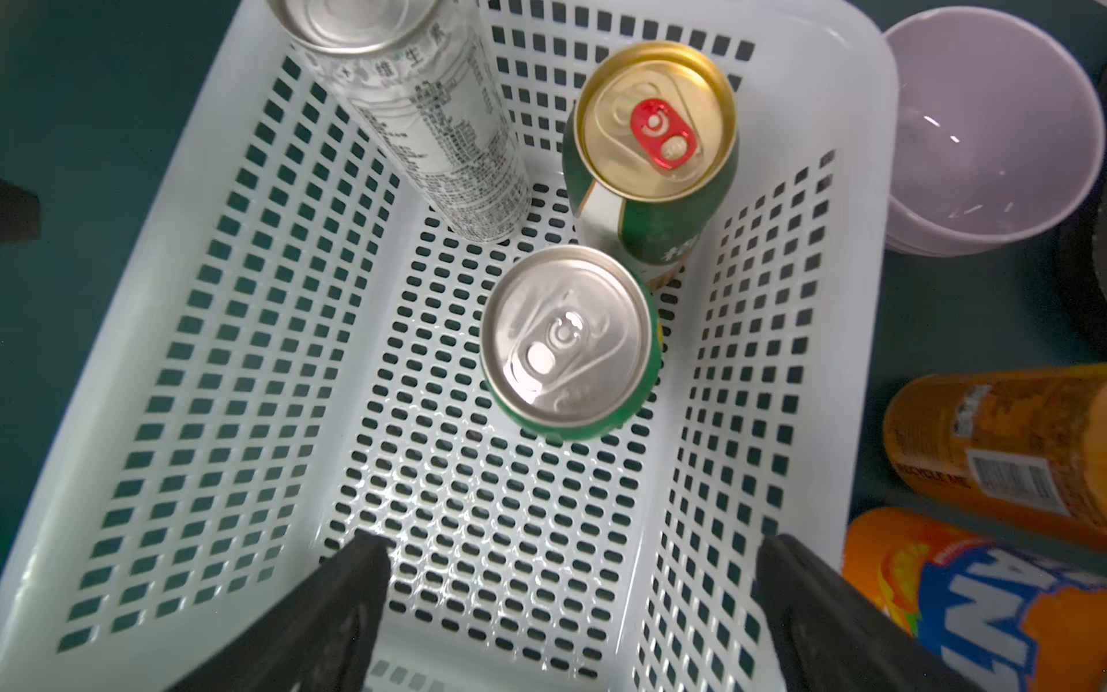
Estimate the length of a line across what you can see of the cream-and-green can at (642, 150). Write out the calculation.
Physical size ≈ 6.1 cm
Edge pixels: (574, 108), (722, 201)
Apparent size = √((722 − 574)² + (201 − 108)²) = 175 px
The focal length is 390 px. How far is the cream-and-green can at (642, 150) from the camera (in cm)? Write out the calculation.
Distance from the camera = focal length × physical size ÷ apparent size = 390 × 6.1 ÷ 175 = 13.6 cm
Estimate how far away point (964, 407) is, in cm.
17.8
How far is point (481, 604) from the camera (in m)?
0.22
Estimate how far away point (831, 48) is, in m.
0.16
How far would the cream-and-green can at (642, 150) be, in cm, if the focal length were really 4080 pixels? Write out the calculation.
Distance from the camera = focal length × physical size ÷ apparent size = 4080 × 6.1 ÷ 175 = 142.2 cm
